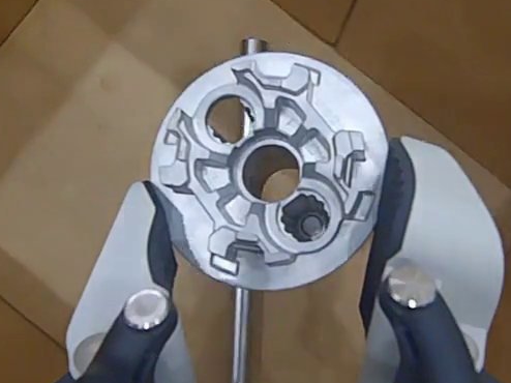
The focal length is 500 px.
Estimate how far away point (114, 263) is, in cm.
10.3
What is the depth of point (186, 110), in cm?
12.5
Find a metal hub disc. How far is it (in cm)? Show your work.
Position in the image: (308, 114)
Endpoints: (244, 287), (288, 53)
Size in the image = √((288 - 244)² + (287 - 53)²) = 238 px
Physical size ≈ 5.9 cm
Distance = focal length × physical size / size in the image = 500 × 5.9 / 238 = 12.4 cm
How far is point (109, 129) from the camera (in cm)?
27.0
